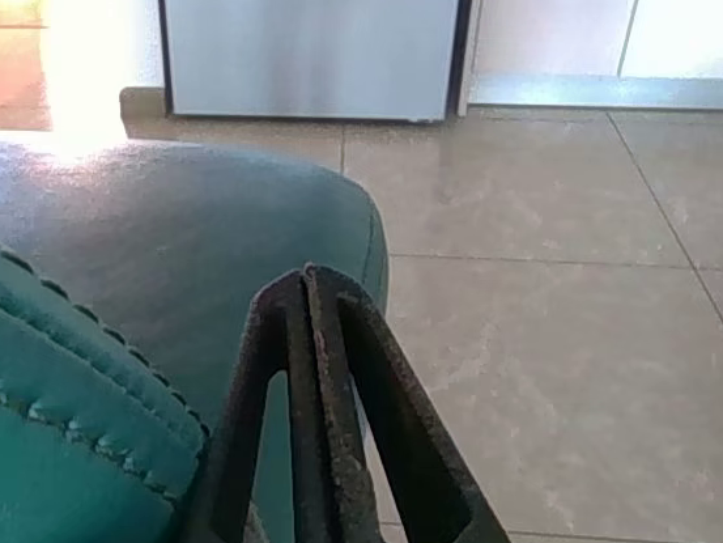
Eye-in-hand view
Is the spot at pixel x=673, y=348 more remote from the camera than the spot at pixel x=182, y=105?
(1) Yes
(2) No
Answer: (2)
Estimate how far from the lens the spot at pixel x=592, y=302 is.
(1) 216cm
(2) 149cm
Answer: (2)
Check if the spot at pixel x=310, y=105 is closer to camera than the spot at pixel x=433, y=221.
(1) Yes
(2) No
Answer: (2)
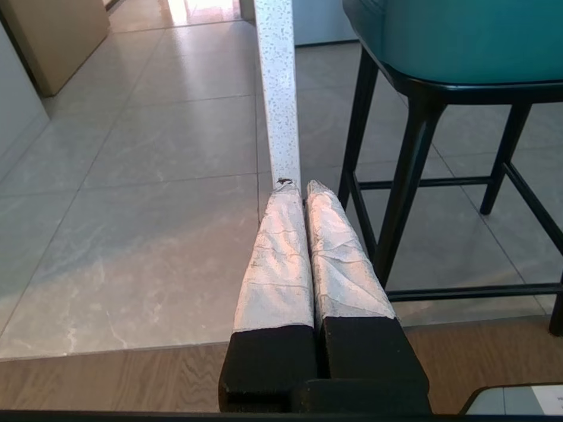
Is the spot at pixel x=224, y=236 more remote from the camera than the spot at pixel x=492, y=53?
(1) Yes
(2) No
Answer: (1)
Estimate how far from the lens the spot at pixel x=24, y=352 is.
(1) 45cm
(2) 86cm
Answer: (2)
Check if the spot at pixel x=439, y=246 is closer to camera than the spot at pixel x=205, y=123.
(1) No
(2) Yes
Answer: (2)
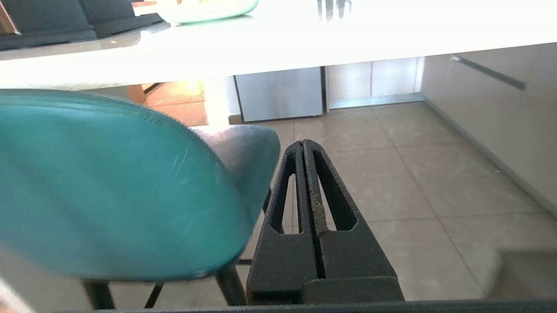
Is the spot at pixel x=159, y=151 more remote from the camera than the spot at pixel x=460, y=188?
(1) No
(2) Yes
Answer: (1)
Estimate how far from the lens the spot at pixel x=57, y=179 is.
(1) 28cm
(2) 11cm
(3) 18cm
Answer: (1)
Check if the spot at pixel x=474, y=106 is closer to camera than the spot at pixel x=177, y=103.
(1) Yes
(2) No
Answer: (1)
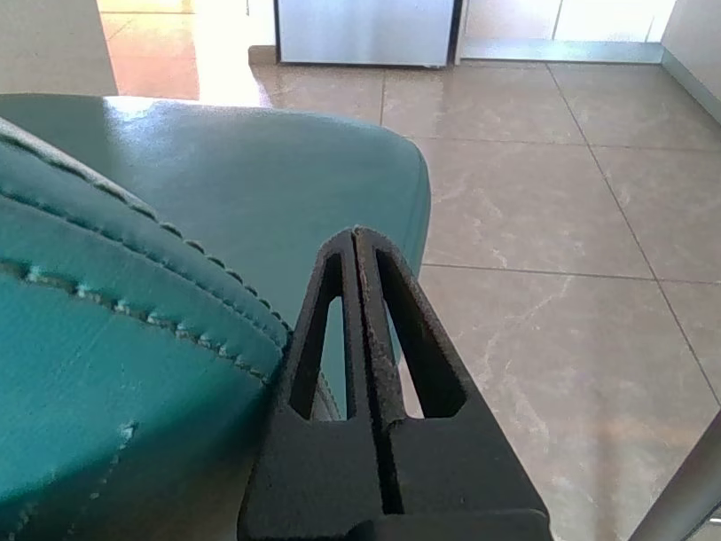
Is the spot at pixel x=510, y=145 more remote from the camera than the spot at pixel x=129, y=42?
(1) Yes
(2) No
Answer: (2)
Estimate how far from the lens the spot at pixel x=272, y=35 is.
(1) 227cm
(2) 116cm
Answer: (1)
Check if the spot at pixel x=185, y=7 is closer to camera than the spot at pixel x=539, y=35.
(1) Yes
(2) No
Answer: (2)
